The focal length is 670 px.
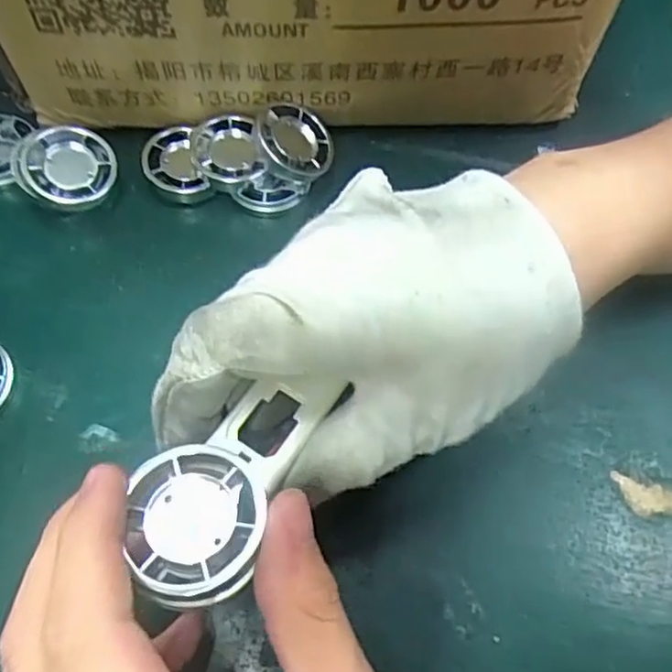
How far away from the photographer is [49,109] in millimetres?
312

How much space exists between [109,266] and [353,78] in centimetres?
13.6

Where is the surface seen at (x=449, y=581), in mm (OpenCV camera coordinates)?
(41, 88, 240)

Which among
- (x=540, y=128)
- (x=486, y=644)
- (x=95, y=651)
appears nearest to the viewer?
(x=95, y=651)

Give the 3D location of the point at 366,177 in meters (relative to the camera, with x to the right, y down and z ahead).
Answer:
(0.010, -0.052, 0.220)

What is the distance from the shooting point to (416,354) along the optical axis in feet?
0.578

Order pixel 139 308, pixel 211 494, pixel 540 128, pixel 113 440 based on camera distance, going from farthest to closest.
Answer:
pixel 540 128
pixel 139 308
pixel 113 440
pixel 211 494

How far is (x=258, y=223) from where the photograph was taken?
308 millimetres

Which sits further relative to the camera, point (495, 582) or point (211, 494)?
point (495, 582)

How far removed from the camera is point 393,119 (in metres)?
0.327

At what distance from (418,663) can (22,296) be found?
8.52 inches

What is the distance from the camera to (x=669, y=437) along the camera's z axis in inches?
10.64

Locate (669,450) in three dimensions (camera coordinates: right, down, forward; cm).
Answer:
(13.3, 4.6, 26.7)

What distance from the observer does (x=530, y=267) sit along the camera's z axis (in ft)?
0.623

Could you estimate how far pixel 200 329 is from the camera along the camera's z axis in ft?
0.569

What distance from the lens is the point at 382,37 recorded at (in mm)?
274

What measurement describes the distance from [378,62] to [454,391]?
16.7 cm

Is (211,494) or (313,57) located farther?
(313,57)

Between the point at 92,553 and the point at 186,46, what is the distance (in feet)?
0.689

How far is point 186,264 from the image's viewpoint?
11.86 inches

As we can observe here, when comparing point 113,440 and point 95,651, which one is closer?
point 95,651

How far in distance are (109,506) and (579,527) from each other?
17.5 cm

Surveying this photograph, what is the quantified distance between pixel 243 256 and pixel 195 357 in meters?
0.137
